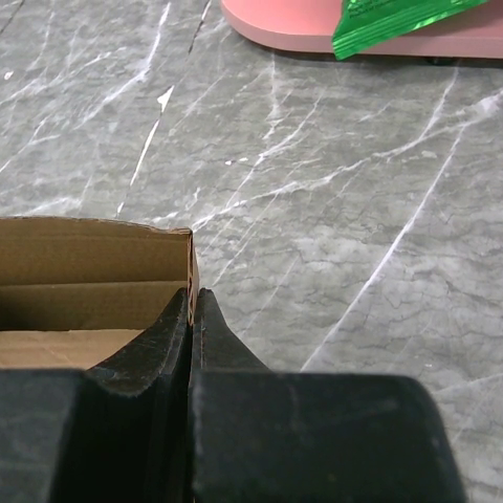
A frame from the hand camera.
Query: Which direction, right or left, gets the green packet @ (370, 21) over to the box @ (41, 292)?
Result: Left.
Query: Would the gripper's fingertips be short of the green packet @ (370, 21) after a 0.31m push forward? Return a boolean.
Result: False
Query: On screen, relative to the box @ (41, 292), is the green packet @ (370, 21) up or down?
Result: Up.
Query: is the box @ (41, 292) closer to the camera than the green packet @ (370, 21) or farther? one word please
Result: Closer.
